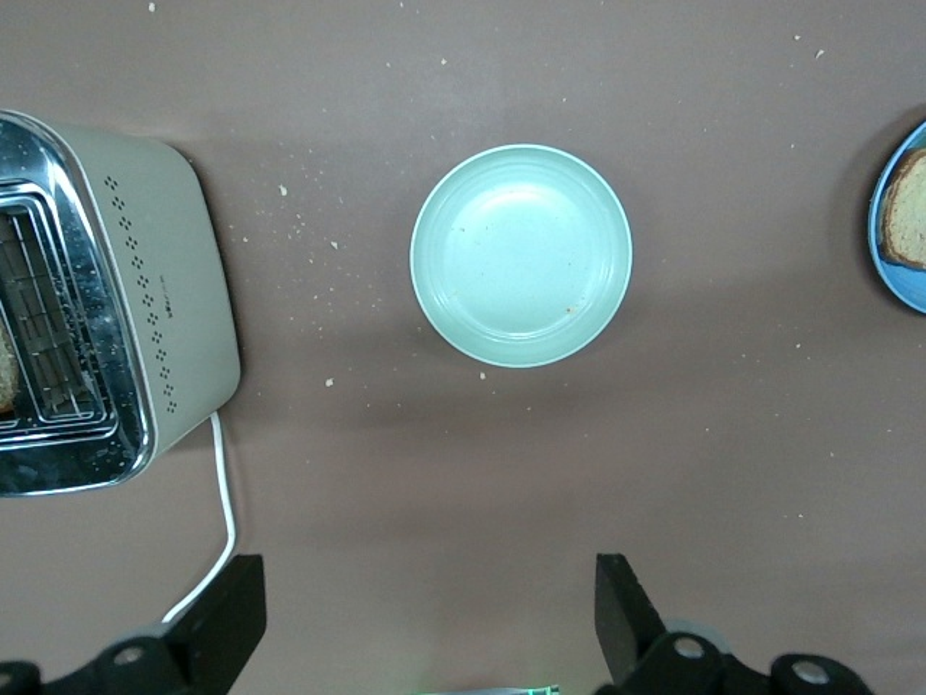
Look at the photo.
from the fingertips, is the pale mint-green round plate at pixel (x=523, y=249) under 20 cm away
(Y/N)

N.

